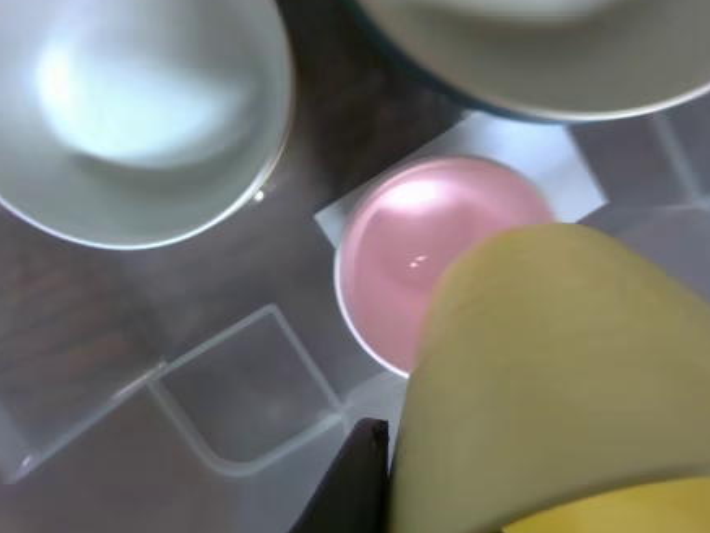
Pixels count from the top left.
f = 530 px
Operator: How far back from the lens is the pink cup?
Robot: 0.255m
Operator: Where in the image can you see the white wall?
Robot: There isn't a white wall in this view.
